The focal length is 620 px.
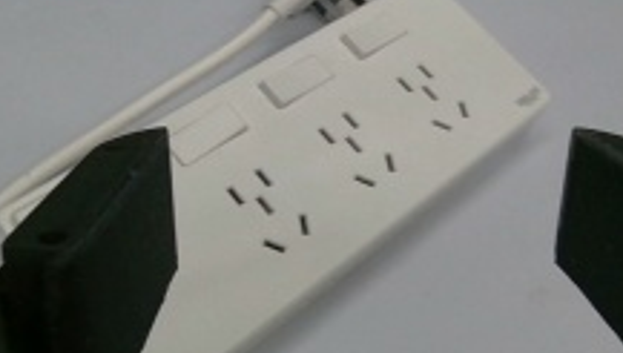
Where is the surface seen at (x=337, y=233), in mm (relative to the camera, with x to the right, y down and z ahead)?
(9, 21, 224)

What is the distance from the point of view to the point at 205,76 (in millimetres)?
254

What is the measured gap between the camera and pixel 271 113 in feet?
0.792

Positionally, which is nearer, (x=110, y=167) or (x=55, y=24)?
(x=110, y=167)

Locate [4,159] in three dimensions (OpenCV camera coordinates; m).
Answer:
(-0.119, -0.007, 0.241)

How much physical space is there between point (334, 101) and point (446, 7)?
7.9cm

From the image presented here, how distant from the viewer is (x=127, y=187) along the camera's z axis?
0.278ft

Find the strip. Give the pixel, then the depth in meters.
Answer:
(351, 159), 0.239 meters

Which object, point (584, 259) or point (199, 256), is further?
point (199, 256)

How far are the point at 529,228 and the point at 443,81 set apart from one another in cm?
7.3

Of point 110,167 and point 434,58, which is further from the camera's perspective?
point 434,58

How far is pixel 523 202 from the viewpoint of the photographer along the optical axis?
269 millimetres

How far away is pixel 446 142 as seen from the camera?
250 mm

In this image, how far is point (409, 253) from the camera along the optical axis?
0.248 meters

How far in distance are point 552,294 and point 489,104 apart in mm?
83

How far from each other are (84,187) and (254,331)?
13.1cm

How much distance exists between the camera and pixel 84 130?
9.95 inches

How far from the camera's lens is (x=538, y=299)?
0.820ft
